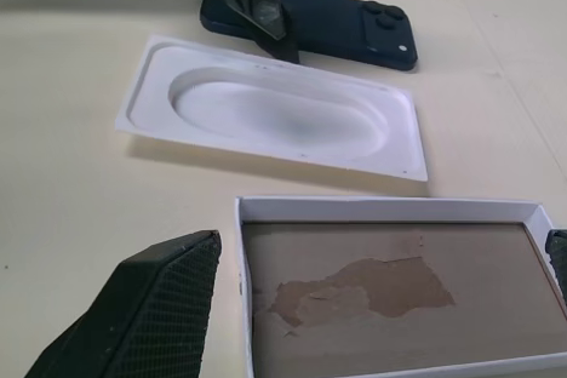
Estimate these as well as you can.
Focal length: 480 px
lens-to-white box at (253, 208) distance: 23.4 centimeters
max dimension of the lid at (201, 96): 17.0 centimeters
lens-to-lid at (201, 96) distance: 28.2 centimeters
